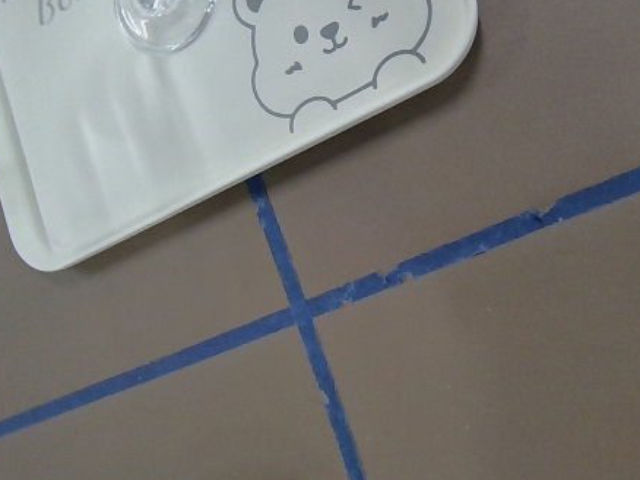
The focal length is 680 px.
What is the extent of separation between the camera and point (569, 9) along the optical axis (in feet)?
0.942

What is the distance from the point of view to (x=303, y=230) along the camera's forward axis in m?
0.348

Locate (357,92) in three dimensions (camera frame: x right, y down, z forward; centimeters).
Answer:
(1.8, -7.3, 33.1)

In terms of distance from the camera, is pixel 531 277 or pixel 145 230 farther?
pixel 145 230

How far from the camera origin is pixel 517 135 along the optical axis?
0.978ft

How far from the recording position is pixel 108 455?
411 mm

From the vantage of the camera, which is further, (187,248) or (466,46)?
(187,248)

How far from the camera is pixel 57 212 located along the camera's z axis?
42.3 centimetres

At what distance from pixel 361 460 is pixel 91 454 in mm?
179

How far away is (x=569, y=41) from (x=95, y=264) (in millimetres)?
291

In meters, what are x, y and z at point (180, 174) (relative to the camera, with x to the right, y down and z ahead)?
(-0.077, -0.036, 0.381)

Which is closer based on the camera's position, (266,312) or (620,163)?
(620,163)

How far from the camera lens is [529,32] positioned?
0.968 ft

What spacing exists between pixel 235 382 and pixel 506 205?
173mm

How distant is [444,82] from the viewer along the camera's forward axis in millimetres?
313

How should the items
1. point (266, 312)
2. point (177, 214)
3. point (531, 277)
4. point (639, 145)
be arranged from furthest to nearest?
point (177, 214)
point (266, 312)
point (531, 277)
point (639, 145)

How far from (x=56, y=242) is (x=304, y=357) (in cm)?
18.0

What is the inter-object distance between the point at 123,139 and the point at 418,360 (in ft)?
0.699

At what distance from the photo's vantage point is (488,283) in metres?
0.306

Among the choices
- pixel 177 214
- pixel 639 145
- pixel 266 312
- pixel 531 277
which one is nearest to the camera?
pixel 639 145

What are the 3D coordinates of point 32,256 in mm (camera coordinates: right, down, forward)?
(-174, 10, 421)

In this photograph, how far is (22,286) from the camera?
17.37 inches

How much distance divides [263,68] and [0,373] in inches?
10.56
